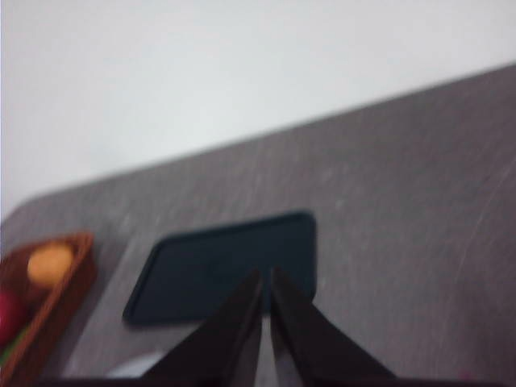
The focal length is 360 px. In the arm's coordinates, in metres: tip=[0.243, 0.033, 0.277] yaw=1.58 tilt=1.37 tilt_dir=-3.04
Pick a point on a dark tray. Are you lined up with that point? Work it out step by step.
Dark tray: at (218, 270)
Where the gripper would land if lowered vertically: below the picture
Offset right in the picture ≈ -0.165 m
Offset up in the picture ≈ 0.268 m
Picture right, in the arm's axes = (cos(yaw), sin(yaw)) = (cos(1.58), sin(1.58)) = (-0.009, 1.000)
Picture up, in the arm's axes = (-sin(yaw), cos(yaw)) = (-1.000, -0.009)
Move = offset right × picture right + offset up × picture up = -0.165 × (-0.009, 1.000) + 0.268 × (-1.000, -0.009) = (-0.267, -0.167) m
Goal = tip + move = (0.243, 0.033) + (-0.267, -0.167) = (-0.024, -0.134) m
Length of the move = √((-0.267)² + (-0.167)²) = 0.315 m
Lined up (within 0.02 m)? 0.315 ≥ 0.02, so no
